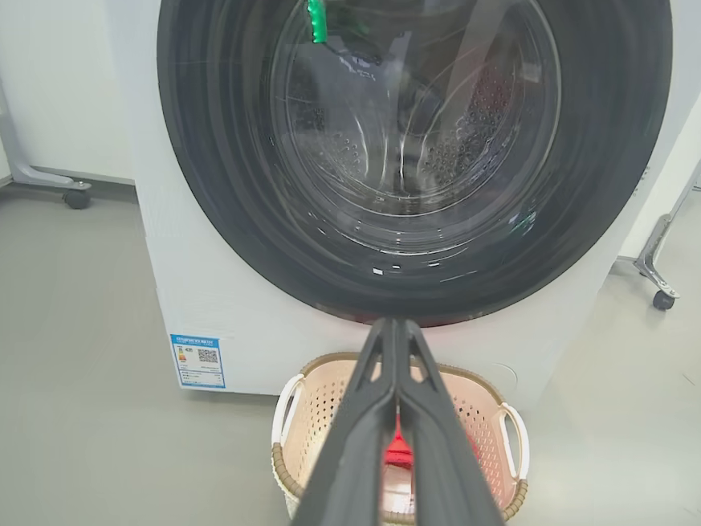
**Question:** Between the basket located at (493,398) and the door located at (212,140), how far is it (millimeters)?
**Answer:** 441 millimeters

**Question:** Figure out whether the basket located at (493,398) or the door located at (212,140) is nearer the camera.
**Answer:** the door

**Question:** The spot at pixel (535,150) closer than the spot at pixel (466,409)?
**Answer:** yes

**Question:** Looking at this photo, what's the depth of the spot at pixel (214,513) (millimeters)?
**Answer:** 479 millimeters

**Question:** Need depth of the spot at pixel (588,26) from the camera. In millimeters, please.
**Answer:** 315 millimeters

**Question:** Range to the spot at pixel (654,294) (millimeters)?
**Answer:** 1068 millimeters

